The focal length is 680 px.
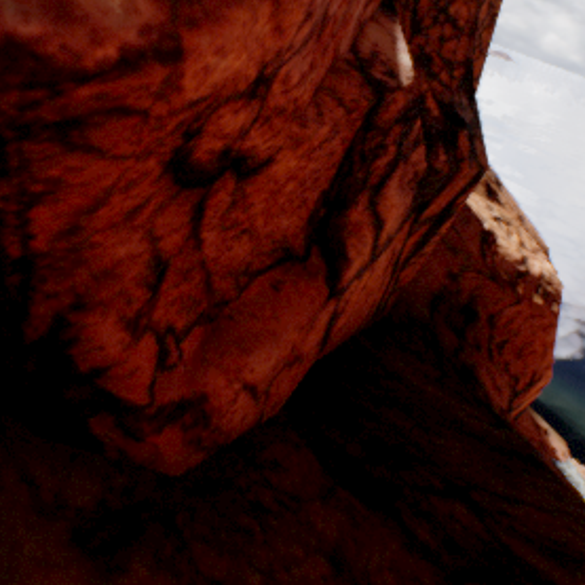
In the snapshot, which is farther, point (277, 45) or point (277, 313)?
point (277, 313)

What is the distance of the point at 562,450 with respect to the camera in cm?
4431

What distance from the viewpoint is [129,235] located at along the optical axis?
20.6ft

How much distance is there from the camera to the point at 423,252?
44.6ft

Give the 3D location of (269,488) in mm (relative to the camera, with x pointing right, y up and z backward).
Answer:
(-338, -2161, -8513)

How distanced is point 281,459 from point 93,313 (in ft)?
11.8

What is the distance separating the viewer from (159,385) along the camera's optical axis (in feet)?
23.8

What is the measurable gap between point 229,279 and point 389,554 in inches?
142

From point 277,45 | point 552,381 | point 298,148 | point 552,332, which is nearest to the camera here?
point 277,45

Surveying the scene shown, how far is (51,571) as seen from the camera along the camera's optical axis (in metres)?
6.27

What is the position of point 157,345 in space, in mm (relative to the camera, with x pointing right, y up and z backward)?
(-1421, -495, -7102)

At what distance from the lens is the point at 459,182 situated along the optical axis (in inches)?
458

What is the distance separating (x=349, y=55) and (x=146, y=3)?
4477 millimetres

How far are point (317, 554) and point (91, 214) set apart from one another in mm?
4772

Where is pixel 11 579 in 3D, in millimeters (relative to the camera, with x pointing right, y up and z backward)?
(-2389, -2334, -6013)

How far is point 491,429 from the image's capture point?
43.9 ft

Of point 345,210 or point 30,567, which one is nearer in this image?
point 30,567

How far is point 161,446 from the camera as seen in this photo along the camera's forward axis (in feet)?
24.5

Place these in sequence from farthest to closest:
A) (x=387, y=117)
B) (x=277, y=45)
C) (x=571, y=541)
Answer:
(x=571, y=541)
(x=387, y=117)
(x=277, y=45)

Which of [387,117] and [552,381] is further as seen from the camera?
[552,381]

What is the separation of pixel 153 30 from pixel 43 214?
5.90 ft

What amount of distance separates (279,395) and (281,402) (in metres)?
0.20

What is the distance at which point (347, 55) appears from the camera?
8415 mm
